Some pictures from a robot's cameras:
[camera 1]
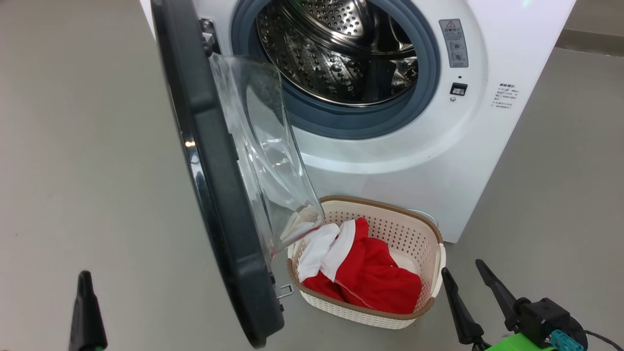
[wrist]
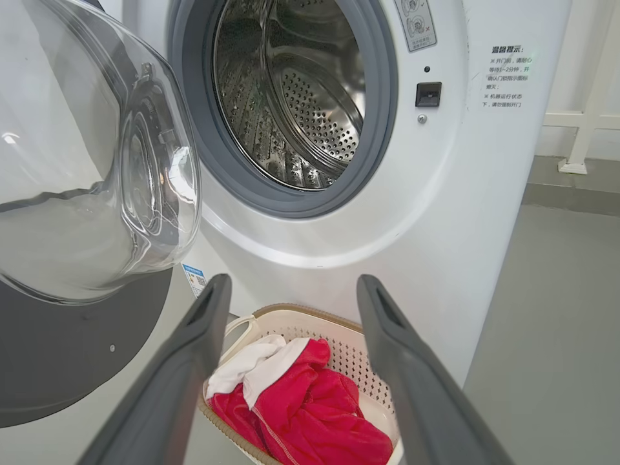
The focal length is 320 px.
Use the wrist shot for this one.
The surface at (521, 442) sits 46.6 cm from the camera.
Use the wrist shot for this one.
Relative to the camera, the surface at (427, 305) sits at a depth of 42.9 cm.
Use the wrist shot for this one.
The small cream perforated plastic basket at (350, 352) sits 52.5 cm from the camera.
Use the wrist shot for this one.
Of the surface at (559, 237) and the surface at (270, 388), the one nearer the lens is the surface at (270, 388).
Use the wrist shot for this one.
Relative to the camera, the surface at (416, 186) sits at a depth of 37.3 cm.
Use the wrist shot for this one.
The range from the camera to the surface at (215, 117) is 54.3 cm.
